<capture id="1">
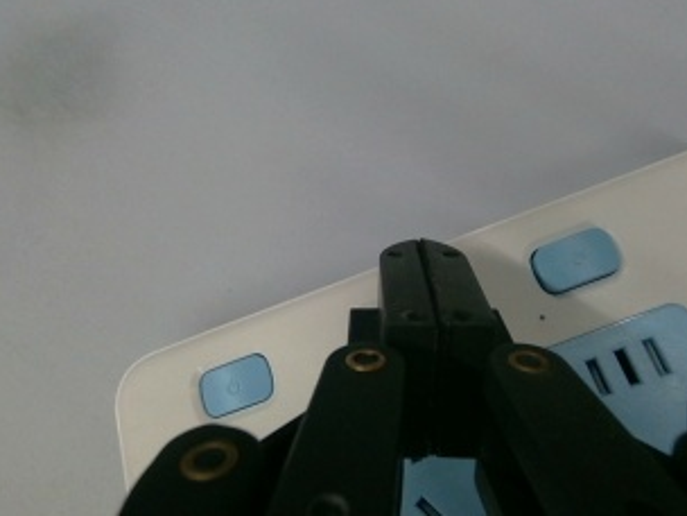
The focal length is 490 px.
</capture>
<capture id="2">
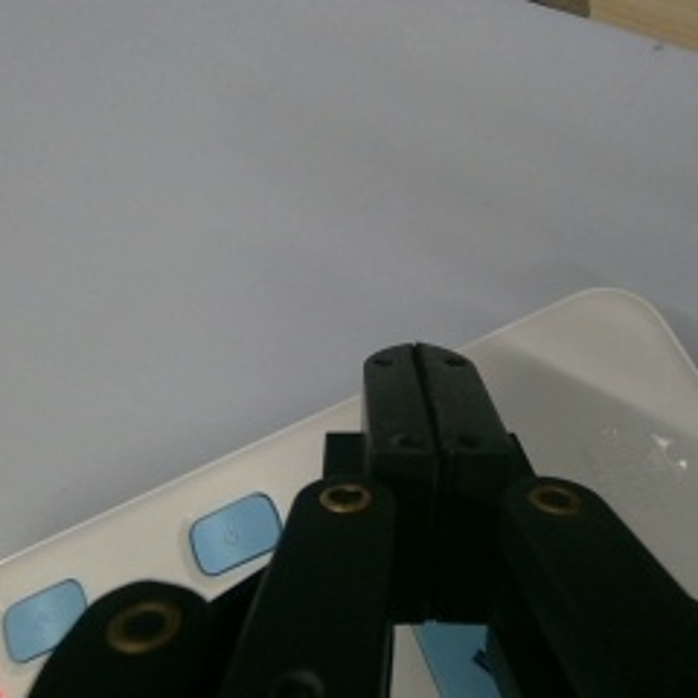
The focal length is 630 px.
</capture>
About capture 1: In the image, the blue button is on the left.
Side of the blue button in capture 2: left.
